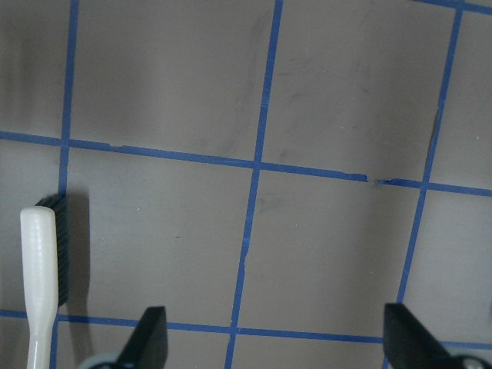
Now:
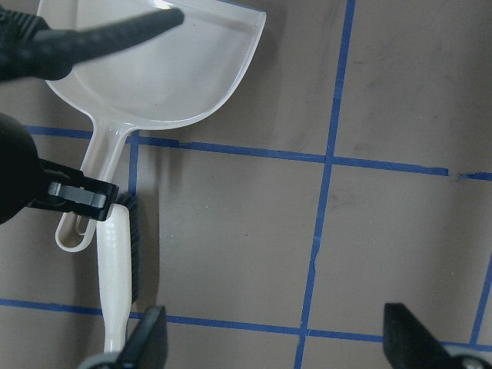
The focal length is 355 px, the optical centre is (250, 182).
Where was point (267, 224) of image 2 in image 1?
[198, 227]
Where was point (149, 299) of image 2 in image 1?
[79, 301]
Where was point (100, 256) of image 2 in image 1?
[25, 258]
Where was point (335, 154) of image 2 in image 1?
[263, 160]
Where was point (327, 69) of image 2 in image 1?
[254, 79]
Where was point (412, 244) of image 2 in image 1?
[335, 245]
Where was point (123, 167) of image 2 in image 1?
[52, 169]
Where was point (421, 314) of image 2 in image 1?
[344, 311]
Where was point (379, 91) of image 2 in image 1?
[303, 102]
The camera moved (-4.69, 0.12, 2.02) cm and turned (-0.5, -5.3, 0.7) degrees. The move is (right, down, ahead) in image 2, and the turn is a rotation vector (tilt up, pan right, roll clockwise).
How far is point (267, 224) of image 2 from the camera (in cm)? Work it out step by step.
Same point in image 1: (198, 227)
Lens distortion: small
With the camera's turn undone = (198, 227) rotated by (0.5, 5.3, -0.7) degrees = (232, 224)
Parallax in x = 232 - 267 = -35 px
Pixels from centre = 232 - 250 = -18 px
Depth = (focal length · move right - pixels from centre · move ahead) / parallax = (355 · (-4.69) - (-18) · 2.02) / (-35) = (-1664.95 - (-36.36)) / (-35) = -1628.59 / (-35) = 46.5 cm
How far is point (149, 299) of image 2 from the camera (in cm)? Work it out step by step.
Same point in image 1: (79, 301)
Lens distortion: small
With the camera's turn undone = (79, 301) rotated by (0.5, 5.3, -0.7) degrees = (120, 295)
Parallax in x = 120 - 149 = -29 px
Pixels from centre = 120 - 250 = -130 px
Depth = (focal length · move right - pixels from centre · move ahead) / parallax = (355 · (-4.69) - (-130) · 2.02) / (-29) = (-1664.95 - (-262.6)) / (-29) = -1402.35 / (-29) = 48.4 cm
